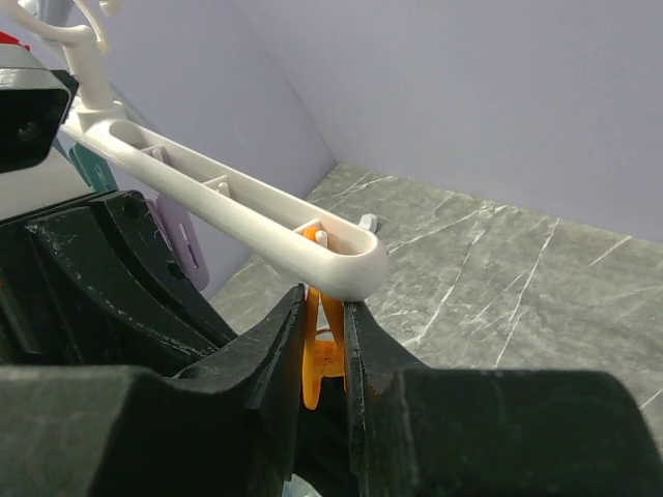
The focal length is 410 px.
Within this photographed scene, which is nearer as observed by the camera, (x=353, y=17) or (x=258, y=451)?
(x=258, y=451)

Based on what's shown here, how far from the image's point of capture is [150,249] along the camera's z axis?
17.8 cm

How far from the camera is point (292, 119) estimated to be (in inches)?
35.60

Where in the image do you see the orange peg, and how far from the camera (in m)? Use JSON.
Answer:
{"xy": [323, 357], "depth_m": 0.146}

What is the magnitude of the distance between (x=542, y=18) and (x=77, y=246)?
0.45 meters

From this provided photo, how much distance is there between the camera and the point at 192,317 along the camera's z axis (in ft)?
0.56

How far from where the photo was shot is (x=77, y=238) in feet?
0.51

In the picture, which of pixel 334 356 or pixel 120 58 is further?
pixel 120 58

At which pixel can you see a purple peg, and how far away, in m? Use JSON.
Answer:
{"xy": [181, 243], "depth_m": 0.209}

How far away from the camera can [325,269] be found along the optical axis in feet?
0.39

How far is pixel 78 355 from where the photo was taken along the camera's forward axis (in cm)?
16.0

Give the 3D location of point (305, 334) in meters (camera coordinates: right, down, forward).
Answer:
(-0.011, 0.028, 0.130)

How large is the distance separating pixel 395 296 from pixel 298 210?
0.52 meters

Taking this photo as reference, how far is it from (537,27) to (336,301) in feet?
1.40

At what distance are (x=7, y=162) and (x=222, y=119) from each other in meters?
0.70

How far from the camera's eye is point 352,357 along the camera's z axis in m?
0.09

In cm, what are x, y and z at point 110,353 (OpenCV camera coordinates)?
(-9.6, 4.5, 17.0)

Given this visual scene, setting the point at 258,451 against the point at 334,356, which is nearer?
the point at 258,451

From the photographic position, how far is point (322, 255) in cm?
12.0
